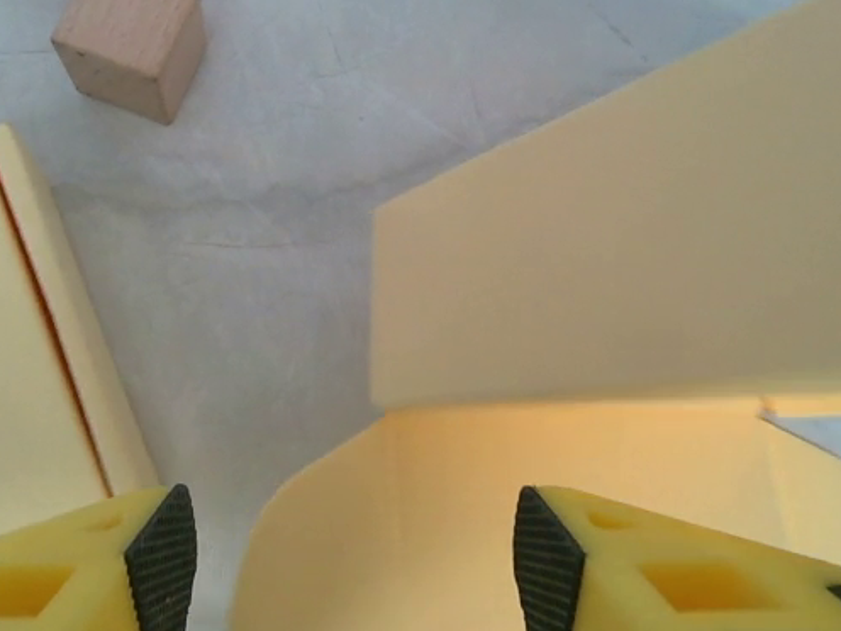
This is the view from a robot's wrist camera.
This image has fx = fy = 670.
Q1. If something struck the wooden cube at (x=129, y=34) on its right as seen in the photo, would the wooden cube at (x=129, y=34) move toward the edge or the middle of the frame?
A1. the edge

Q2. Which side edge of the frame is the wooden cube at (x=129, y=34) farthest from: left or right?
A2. right

